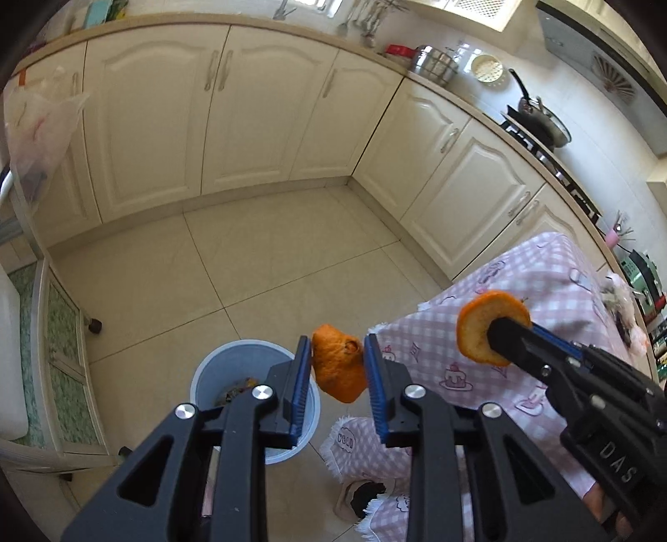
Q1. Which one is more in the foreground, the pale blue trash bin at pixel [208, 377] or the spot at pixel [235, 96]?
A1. The pale blue trash bin at pixel [208, 377].

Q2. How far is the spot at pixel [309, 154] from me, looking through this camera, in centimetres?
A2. 109.1 cm.

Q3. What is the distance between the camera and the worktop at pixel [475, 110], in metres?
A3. 0.777 m.

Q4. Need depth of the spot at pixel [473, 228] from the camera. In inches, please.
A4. 39.3 in.

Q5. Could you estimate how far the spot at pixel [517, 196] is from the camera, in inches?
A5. 31.5 in.

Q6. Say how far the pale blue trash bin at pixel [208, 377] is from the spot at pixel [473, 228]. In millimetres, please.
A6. 1108 mm.

